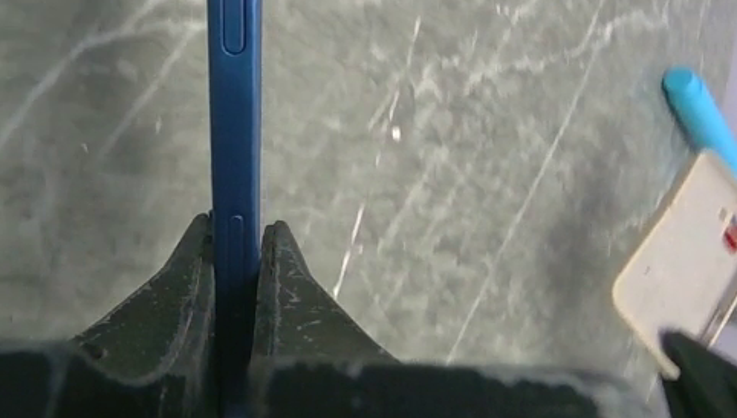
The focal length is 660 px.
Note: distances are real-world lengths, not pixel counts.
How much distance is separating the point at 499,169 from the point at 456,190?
0.168ft

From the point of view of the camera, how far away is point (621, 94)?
0.576 metres

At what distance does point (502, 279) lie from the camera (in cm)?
45.2

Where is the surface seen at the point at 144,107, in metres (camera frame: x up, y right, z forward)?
(0.035, -0.079, 0.222)

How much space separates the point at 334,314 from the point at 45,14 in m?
0.155

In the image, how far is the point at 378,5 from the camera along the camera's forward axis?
31.5 centimetres

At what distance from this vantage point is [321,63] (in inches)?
11.42

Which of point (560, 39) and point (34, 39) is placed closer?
point (34, 39)

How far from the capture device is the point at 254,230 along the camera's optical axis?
108 mm

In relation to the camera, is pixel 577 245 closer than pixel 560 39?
No

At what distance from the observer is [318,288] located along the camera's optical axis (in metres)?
0.101

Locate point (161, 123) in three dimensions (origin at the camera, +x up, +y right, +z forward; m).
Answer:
(0.031, -0.075, 0.229)

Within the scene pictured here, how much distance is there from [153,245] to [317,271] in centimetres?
9.2

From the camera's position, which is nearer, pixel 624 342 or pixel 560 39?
pixel 560 39

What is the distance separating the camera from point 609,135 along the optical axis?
566 millimetres

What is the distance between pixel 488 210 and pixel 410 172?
0.293ft

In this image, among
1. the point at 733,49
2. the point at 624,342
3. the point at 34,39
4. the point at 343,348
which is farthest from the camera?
the point at 733,49

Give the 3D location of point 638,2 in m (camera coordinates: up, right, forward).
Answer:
(0.177, 0.227, 0.583)

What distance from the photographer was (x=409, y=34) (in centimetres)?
33.7

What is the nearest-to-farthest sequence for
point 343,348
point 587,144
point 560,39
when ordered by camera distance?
point 343,348 → point 560,39 → point 587,144

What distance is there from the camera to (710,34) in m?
0.764

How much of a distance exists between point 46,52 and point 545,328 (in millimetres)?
419

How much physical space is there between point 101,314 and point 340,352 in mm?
169
